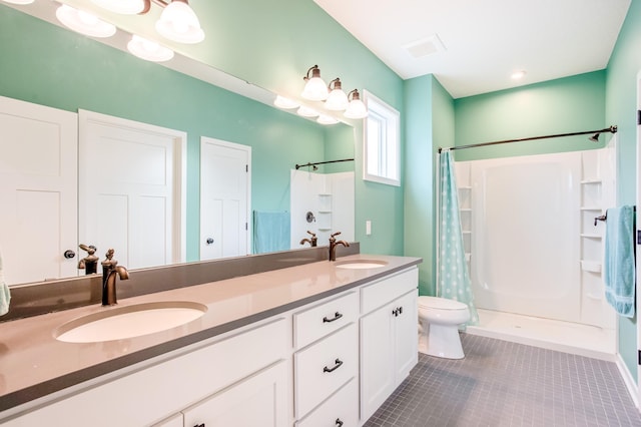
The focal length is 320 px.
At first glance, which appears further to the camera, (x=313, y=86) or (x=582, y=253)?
(x=582, y=253)

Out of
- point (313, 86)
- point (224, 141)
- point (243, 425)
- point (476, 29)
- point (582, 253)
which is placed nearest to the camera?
point (243, 425)

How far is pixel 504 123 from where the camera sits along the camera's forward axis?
3.54 metres

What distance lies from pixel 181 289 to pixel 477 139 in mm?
3577

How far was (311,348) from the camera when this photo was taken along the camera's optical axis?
124cm

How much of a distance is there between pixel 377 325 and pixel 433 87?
97.5 inches

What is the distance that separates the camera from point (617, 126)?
2.47m

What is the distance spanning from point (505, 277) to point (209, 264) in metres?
3.27

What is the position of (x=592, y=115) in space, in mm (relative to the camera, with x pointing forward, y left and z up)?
(3133, -2668, 958)

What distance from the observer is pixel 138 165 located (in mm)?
1194

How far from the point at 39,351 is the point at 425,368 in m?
2.33

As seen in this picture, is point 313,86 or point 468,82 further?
point 468,82

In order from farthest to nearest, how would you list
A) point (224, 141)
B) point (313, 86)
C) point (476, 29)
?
point (476, 29)
point (313, 86)
point (224, 141)

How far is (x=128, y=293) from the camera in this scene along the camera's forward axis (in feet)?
3.79

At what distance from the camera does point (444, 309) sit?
252cm

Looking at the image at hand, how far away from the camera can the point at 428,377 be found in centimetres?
223

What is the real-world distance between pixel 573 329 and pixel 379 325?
2.44 meters

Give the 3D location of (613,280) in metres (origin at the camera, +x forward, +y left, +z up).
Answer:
(2.08, -1.91, -0.43)

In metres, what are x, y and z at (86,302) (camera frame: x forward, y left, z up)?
(1.06, 0.78, -0.30)

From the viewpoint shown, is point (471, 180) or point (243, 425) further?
point (471, 180)

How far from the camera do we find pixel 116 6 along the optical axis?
110cm

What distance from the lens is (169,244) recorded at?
51.8 inches

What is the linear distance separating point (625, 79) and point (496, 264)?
1990mm
